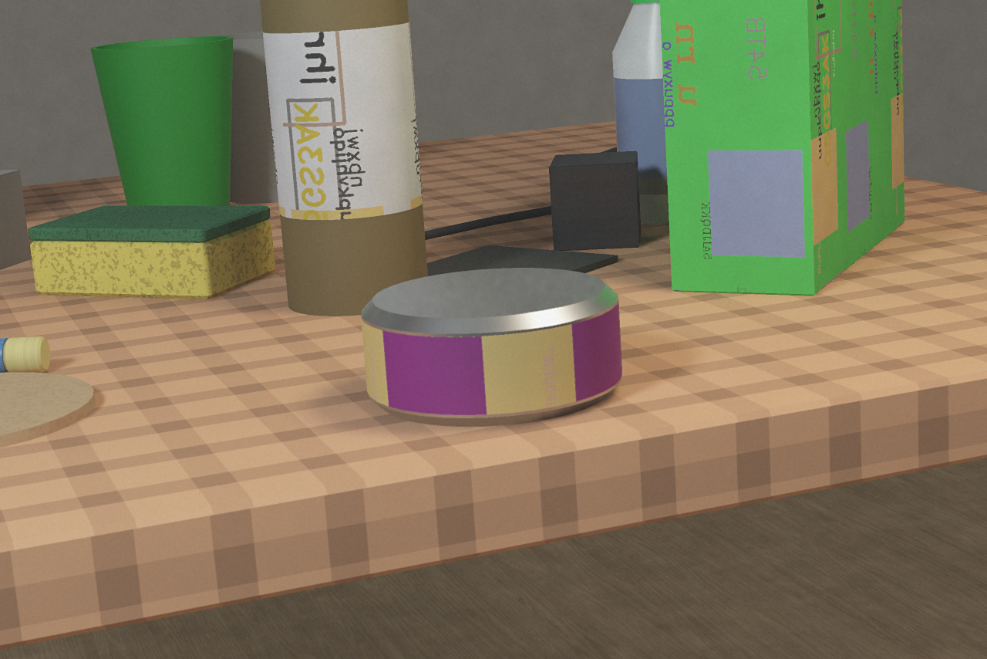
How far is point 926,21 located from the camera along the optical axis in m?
4.450

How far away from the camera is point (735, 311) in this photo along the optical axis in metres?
0.693

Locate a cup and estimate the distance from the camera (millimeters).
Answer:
(170, 118), 954 millimeters

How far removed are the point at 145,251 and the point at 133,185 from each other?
197mm

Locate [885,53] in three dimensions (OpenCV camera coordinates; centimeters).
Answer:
(17.6, -12.4, 80.1)

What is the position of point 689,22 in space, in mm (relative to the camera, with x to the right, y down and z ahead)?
(77, -121, 705)

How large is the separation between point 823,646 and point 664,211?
1.398m

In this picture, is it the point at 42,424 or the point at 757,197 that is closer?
the point at 42,424

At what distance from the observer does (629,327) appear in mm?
678

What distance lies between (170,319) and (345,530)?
0.257 m

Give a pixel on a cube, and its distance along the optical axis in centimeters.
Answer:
(595, 201), 83.1 centimeters

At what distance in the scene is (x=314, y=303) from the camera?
2.407ft

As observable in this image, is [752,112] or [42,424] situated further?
[752,112]

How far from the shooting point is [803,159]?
698mm

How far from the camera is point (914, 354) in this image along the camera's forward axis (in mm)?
611

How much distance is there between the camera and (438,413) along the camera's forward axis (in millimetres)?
558

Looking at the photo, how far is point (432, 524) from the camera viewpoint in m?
0.523

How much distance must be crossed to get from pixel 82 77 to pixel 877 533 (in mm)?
2403

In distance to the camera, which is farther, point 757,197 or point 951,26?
point 951,26
